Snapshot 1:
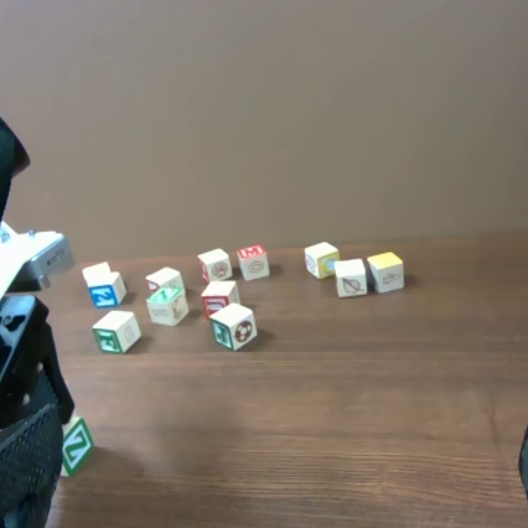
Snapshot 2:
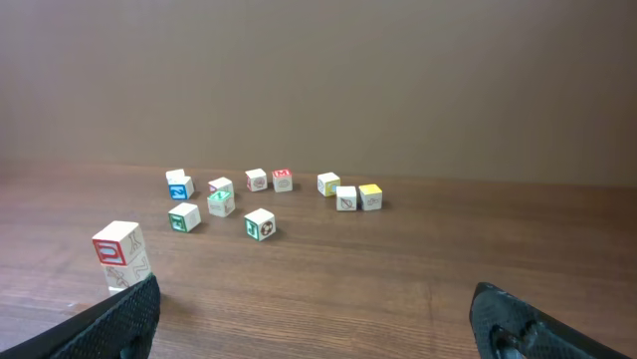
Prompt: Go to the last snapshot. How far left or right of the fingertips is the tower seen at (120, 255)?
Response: It comes to 18.5 cm left.

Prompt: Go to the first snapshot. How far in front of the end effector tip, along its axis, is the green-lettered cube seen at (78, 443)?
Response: Something like 18.0 cm.

